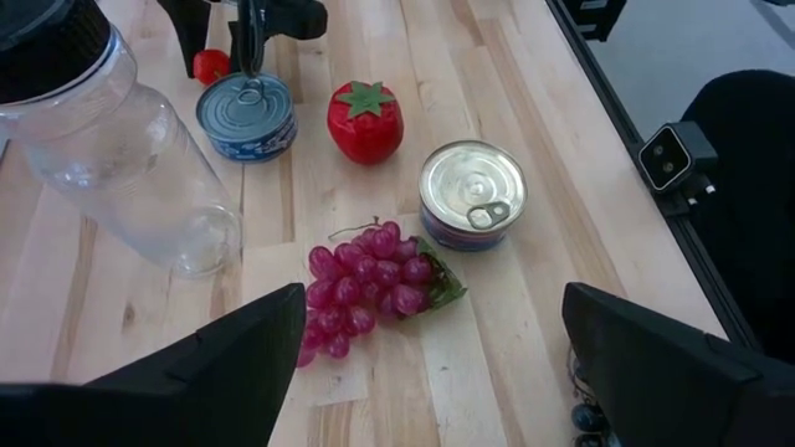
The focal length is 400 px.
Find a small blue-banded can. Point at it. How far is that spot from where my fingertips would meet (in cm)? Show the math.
Where the fingertips would meet: at (438, 297), depth ≈ 11.0 cm
Small blue-banded can: at (244, 107), depth ≈ 35.7 cm
Forward = object depth - fingertip depth = 35.7 - 11.0 = 24.7 cm
Right of the fingertips ≈ -15.0 cm
Down from the fingertips ≈ -12.6 cm
Straight-line distance = √(forward² + right² + down²) = √(24.7² + (-15.0)² + (-12.6)²) = 31.5 cm
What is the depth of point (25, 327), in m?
0.295
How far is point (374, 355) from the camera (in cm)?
29.0
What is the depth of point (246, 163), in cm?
36.6
